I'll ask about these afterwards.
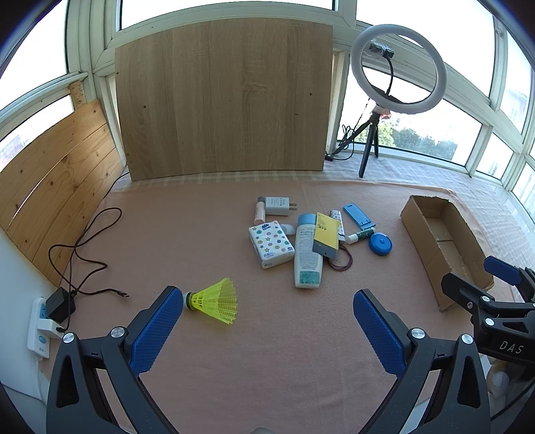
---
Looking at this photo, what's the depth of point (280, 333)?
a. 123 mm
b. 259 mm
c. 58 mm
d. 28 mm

b

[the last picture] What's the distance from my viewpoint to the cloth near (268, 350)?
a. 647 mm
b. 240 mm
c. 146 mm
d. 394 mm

b

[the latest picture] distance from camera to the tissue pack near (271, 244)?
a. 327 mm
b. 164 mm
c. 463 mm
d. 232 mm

a

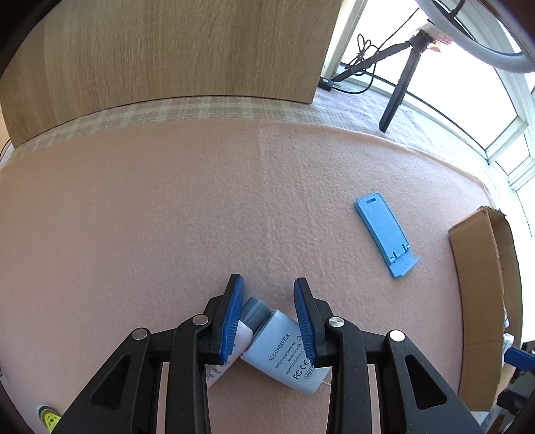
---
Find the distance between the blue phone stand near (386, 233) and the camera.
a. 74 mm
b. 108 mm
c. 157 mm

c

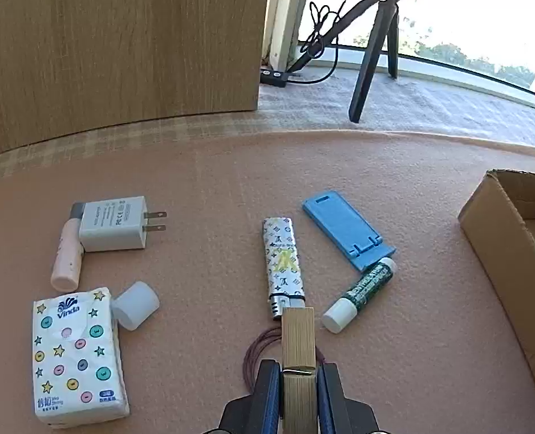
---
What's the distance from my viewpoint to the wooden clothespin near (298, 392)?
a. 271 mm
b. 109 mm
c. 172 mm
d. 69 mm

b

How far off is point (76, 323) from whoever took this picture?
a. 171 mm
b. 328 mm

a

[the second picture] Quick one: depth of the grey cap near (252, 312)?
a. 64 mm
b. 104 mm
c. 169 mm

b

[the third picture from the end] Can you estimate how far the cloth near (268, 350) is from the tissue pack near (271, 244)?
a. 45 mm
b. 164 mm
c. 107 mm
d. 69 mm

b

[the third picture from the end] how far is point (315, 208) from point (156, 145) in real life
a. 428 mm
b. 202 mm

a

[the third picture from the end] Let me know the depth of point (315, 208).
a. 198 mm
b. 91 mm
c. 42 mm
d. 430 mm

d

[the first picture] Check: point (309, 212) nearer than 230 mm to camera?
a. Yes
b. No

b

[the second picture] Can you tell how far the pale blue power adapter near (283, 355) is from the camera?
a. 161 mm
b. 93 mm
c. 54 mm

b

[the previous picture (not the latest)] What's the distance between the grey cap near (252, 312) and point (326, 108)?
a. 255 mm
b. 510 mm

a

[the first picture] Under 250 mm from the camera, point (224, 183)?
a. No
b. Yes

a

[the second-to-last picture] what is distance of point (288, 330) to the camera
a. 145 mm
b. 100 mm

b

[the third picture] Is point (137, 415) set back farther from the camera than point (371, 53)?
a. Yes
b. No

b

